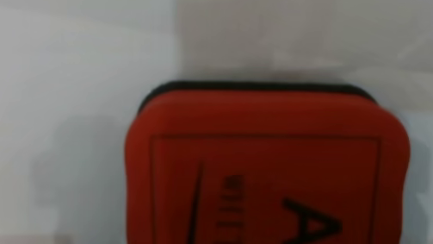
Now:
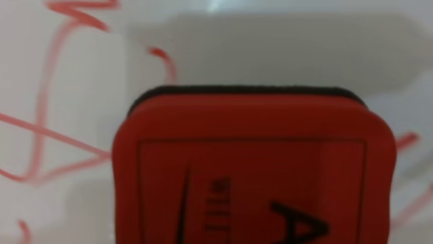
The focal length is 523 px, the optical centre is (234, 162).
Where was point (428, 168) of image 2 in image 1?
out of view
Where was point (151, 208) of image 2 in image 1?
moved
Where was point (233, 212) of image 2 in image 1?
moved
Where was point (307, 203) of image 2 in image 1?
moved
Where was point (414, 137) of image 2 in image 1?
out of view
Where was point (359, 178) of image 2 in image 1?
moved
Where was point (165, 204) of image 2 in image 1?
moved
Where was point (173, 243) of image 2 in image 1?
moved
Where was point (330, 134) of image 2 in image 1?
moved
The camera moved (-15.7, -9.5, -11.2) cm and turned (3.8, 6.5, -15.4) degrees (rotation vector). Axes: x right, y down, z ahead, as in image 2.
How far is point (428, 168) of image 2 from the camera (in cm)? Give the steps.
Match in image 1: out of view, so can't triangulate
Estimated depth ≈ 21.0 cm
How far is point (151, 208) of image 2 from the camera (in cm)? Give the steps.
Match in image 1: it moved, so can't triangulate
Estimated depth ≈ 10.6 cm
